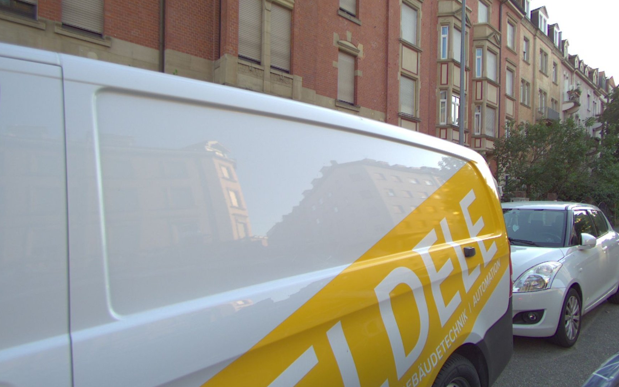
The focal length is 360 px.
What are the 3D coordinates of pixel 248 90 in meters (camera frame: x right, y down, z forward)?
(-0.22, -0.36, 1.29)

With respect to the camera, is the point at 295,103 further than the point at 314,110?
No

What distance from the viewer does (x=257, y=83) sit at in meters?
1.26

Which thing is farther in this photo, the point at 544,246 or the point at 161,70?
the point at 544,246

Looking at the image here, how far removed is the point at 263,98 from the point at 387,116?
0.62m

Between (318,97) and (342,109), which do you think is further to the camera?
(342,109)

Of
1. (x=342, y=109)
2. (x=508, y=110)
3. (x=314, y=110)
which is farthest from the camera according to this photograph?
(x=508, y=110)

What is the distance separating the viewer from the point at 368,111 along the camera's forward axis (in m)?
1.66

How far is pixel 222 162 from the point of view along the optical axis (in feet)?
3.71

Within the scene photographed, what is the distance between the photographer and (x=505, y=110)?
25318mm

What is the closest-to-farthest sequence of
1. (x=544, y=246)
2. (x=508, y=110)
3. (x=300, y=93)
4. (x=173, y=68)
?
(x=173, y=68)
(x=300, y=93)
(x=544, y=246)
(x=508, y=110)

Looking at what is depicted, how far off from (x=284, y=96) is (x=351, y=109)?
339 mm

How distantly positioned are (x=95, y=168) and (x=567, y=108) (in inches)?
1730

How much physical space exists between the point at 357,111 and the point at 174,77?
0.81 m

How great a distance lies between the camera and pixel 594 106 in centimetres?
4180

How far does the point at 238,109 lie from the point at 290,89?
23 centimetres

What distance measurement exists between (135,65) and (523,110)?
3254cm

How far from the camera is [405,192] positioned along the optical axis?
5.61 ft

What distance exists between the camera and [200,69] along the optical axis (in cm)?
110

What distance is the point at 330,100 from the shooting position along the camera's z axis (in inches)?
58.7

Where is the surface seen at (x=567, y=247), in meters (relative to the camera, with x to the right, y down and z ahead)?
(2.89, 0.59, 3.91)

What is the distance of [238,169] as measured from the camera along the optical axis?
1.19 m

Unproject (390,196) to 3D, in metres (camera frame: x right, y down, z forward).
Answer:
(0.40, 0.02, 1.77)
